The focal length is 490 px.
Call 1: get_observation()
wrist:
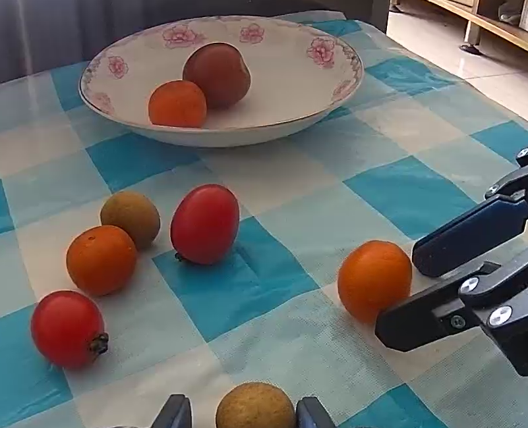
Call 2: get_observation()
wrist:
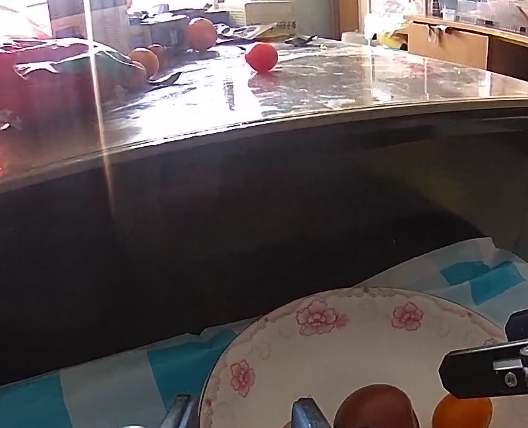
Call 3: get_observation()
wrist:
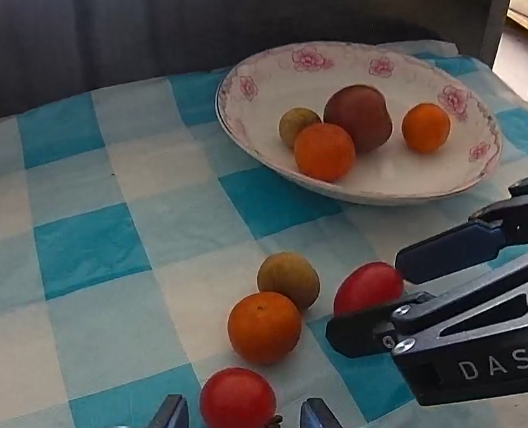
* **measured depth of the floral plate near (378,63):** 14.0 inches
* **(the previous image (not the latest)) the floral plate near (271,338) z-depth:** 10.7 inches
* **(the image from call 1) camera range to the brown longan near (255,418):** 5.1 inches
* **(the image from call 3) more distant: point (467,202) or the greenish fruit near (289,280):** point (467,202)
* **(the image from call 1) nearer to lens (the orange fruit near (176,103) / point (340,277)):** point (340,277)
